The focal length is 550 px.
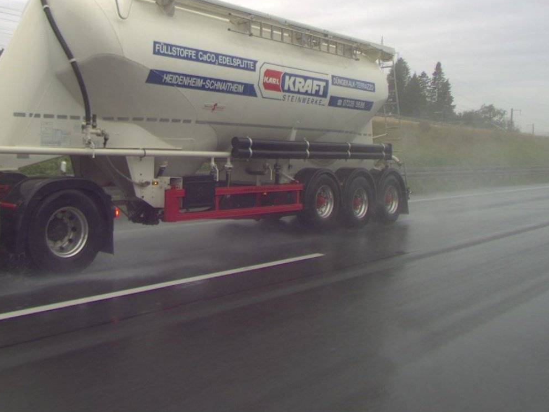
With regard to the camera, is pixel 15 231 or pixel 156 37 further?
pixel 156 37

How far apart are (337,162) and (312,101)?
2.09 meters

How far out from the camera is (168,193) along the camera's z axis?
26.5 ft

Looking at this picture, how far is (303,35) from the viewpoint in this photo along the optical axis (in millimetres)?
9830

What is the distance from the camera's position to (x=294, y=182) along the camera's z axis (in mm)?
10356

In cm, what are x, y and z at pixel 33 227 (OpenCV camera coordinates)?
(-276, 25, 600)

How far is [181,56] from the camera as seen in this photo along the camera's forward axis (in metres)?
7.54

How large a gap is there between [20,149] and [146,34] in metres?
2.26

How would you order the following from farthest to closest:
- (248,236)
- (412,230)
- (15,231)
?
(412,230), (248,236), (15,231)

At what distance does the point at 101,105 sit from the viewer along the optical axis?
742 centimetres

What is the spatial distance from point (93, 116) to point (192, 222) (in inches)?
120

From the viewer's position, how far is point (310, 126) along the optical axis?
10.4 meters

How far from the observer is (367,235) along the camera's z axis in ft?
32.5

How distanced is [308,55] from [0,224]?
6369mm

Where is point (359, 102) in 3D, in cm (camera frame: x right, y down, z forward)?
(166, -199, 1130)

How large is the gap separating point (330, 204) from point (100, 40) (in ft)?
18.5

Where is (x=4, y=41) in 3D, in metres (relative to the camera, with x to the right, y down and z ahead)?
(-3.38, -1.99, 6.33)

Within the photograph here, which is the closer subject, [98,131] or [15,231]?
[15,231]

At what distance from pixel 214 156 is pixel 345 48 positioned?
4.37m

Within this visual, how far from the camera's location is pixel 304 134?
10.3m

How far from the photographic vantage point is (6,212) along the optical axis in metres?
5.75

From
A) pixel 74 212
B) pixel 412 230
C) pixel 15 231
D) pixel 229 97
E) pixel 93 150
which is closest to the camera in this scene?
pixel 15 231

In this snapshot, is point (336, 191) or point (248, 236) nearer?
point (248, 236)
